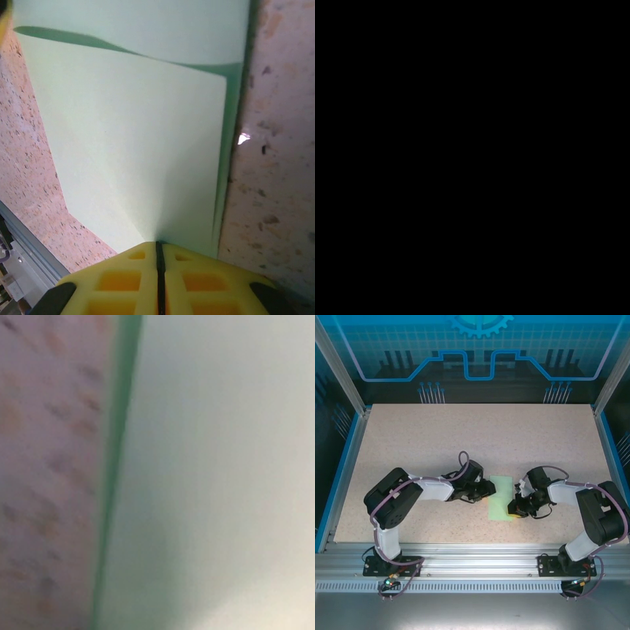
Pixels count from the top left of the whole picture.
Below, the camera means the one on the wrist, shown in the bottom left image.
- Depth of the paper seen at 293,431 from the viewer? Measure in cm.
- ~11.2 cm
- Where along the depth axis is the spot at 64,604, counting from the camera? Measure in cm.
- ~8.8 cm
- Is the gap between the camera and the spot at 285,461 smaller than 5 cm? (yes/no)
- no
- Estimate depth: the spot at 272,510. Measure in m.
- ~0.113 m
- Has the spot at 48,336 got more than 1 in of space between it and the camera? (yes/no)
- yes
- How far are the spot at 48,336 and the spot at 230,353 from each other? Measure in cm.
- ~3.3 cm
